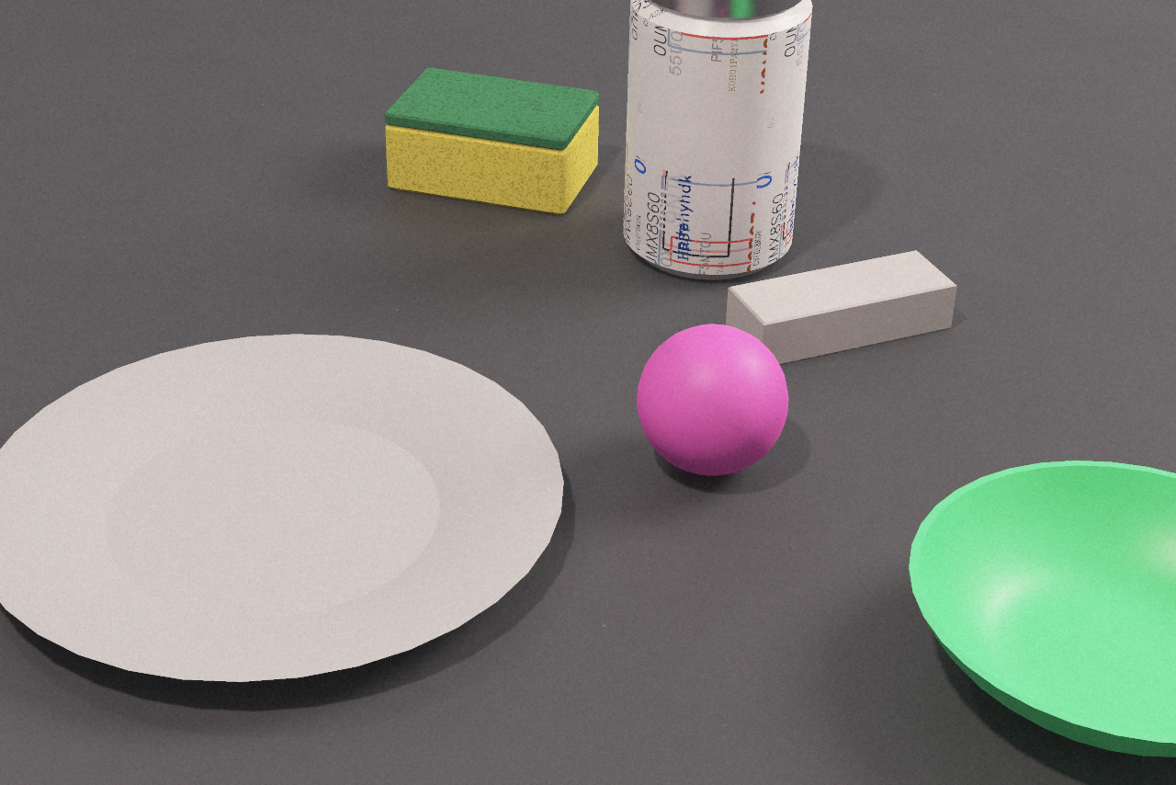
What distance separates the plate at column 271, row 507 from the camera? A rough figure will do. 69 cm
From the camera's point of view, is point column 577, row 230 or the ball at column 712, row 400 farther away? Point column 577, row 230
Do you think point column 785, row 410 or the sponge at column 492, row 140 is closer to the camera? Point column 785, row 410
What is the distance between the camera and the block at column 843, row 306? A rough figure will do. 78 cm
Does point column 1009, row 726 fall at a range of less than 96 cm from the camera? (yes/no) Yes
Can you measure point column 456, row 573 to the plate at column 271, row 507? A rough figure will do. 8 cm
